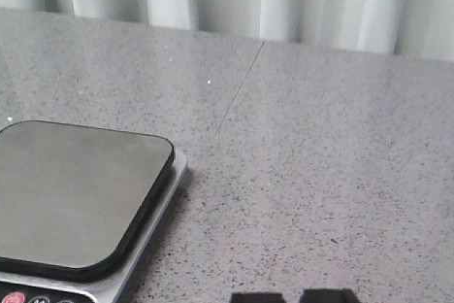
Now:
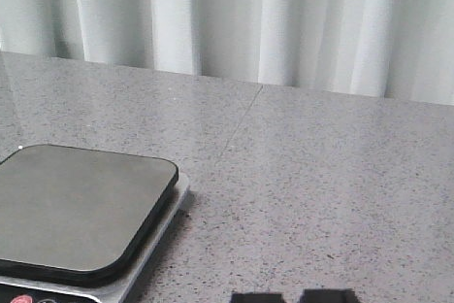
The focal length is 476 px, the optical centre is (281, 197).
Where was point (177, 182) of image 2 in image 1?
[173, 161]
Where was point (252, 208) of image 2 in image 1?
[253, 186]
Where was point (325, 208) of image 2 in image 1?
[329, 185]
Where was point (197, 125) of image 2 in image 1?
[195, 90]
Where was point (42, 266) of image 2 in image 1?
[33, 262]
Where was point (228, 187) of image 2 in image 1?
[228, 163]
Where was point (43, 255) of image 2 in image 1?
[33, 250]
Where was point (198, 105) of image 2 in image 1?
[196, 66]
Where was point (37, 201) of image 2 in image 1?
[26, 187]
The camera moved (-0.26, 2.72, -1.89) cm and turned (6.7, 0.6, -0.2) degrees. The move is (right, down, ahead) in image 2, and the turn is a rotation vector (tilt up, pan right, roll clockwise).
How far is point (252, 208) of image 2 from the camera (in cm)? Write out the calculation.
Same point in image 1: (253, 186)
Lens distortion: small
Corrected for the turn = (253, 186) rotated by (-6.7, -0.6, 0.2) degrees = (248, 242)
Shift in y = 242 − 208 = 34 px
Pixels from centre = 242 − 197 = 45 px
Depth = (focal length × move down − pixels from centre × move ahead) ÷ shift = (476 × 2.72 − 45 × (-1.89)) ÷ 34 = (1294.72 − (-85.05)) ÷ 34 = 1379.77 ÷ 34 = 40.6 cm
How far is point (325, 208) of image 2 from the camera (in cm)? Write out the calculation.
Same point in image 1: (329, 185)
Lens distortion: small
Corrected for the turn = (329, 185) rotated by (-6.7, -0.6, 0.2) degrees = (324, 241)
Shift in y = 241 − 208 = 33 px
Pixels from centre = 241 − 197 = 44 px
Depth = (focal length × move down − pixels from centre × move ahead) ÷ shift = (476 × 2.72 − 44 × (-1.89)) ÷ 33 = (1294.72 − (-83.16)) ÷ 33 = 1377.88 ÷ 33 = 41.8 cm
